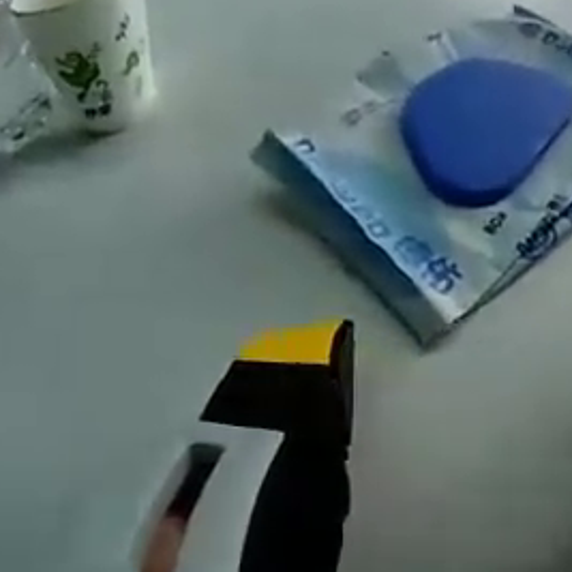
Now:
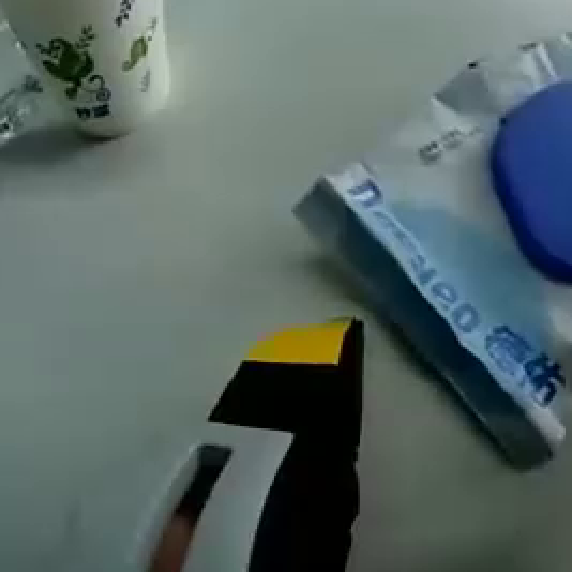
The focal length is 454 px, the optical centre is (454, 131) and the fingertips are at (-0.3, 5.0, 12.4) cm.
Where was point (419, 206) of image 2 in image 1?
[343, 154]
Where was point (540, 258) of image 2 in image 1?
[441, 190]
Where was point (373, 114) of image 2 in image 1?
[311, 97]
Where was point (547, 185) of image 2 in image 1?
[445, 135]
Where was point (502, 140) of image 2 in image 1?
[410, 106]
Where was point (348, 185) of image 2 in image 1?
[290, 140]
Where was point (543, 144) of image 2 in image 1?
[445, 107]
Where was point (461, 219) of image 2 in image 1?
[376, 163]
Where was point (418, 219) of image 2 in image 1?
[343, 163]
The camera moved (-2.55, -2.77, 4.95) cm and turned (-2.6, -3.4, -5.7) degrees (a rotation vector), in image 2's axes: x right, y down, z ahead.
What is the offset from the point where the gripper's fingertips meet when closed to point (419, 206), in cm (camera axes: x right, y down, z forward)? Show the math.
Match in image 1: (343, 154)
Lens distortion: small
With the camera's turn undone = (343, 154) rotated by (2.6, 3.4, 5.7) degrees = (371, 124)
Disparity in y = 124 - 206 = -82 px
Pixels from centre = 124 - 131 = -7 px
Depth = (focal length * move down - pixels from centre * move ahead) / disparity = (454 * (-2.77) - (-7) * 4.95) / (-82) = (-1257.58 - (-34.65)) / (-82) = -1222.93 / (-82) = 14.9 cm
Right of the camera = (x - centre x) * depth / focal length = (419 - 454) * 14.9 / 454 = -1.1 cm
Down from the camera = (y - centre y) * depth / focal length = (206 - 131) * 14.9 / 454 = 2.5 cm
Offset = (right, down, depth) - fingertips = (-1.1, 2.5, 14.9) - (-0.3, 5.0, 12.4) = (-0.8, -2.5, 2.5) cm
Is that point where the fingertips would close? no
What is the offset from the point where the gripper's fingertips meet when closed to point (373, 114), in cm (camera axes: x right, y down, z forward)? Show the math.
Match in image 1: (311, 97)
Lens distortion: small
With the camera's turn undone = (311, 97) rotated by (2.6, 3.4, 5.7) degrees = (344, 64)
Disparity in y = 64 - 114 = -50 px
Pixels from centre = 64 - 131 = -67 px
Depth = (focal length * move down - pixels from centre * move ahead) / disparity = (454 * (-2.77) - (-67) * 4.95) / (-50) = (-1257.58 - (-331.65)) / (-50) = -925.93 / (-50) = 18.5 cm
Right of the camera = (x - centre x) * depth / focal length = (373 - 454) * 18.5 / 454 = -3.3 cm
Down from the camera = (y - centre y) * depth / focal length = (114 - 131) * 18.5 / 454 = -0.7 cm
Offset = (right, down, depth) - fingertips = (-3.3, -0.7, 18.5) - (-0.3, 5.0, 12.4) = (-3.0, -5.7, 6.1) cm
Is that point where the fingertips would close? no
